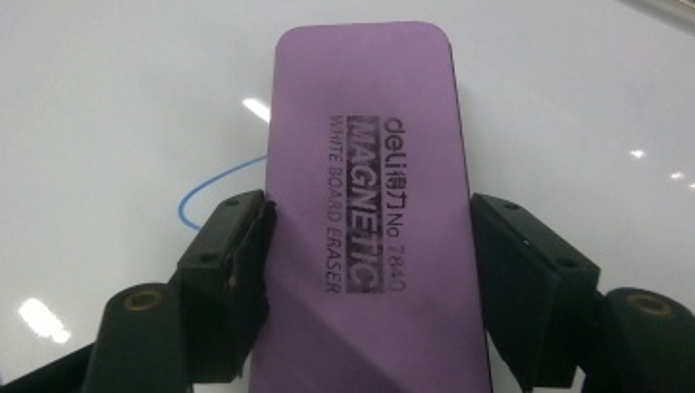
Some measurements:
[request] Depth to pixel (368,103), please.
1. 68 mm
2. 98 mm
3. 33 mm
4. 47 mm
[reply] 2
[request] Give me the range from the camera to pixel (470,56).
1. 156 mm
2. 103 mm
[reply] 1
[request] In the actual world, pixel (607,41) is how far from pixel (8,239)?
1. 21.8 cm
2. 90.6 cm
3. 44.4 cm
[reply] 1
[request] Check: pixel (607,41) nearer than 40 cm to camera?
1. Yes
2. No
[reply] 1
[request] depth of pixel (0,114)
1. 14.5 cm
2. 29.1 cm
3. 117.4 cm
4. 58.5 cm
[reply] 1
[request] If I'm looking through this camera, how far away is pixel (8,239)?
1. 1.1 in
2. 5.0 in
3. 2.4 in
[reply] 2
